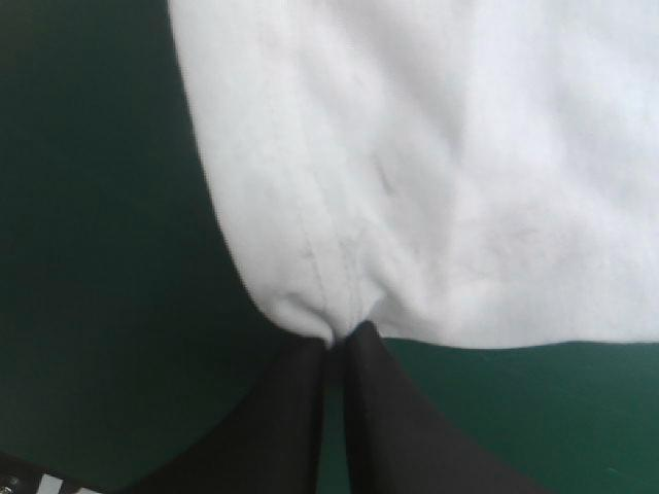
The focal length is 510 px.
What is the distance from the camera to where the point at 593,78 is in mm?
89

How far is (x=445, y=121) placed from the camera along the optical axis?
0.093 metres

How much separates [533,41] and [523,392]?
7.8 cm

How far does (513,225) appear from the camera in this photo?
4.00 inches

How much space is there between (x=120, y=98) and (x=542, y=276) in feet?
0.295

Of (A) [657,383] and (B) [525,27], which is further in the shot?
(A) [657,383]

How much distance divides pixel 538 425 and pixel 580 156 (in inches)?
2.62

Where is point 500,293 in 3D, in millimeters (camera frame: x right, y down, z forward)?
(37, 15, 108)

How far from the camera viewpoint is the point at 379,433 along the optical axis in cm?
7.4

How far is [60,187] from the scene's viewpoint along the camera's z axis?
101 mm

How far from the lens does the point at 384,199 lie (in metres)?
0.102

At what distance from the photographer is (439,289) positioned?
0.108m

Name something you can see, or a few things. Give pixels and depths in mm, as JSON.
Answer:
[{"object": "T-shirt", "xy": [412, 175], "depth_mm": 98}]

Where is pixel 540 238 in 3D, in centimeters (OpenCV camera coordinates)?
(4.2, 0.3, 10.3)

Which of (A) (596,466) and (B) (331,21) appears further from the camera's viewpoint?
(A) (596,466)

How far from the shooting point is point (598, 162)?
0.315ft

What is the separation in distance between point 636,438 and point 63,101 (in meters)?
0.148

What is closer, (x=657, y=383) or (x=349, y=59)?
(x=349, y=59)
